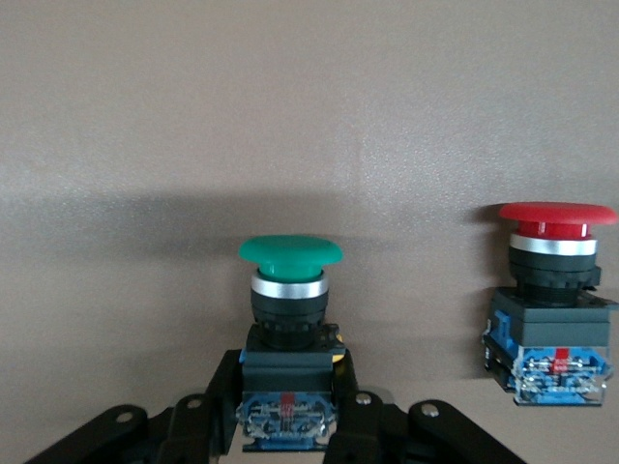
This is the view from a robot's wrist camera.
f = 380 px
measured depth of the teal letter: not visible
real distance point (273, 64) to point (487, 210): 4.4 inches
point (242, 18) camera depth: 6.1 inches
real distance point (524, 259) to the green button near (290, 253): 3.6 inches
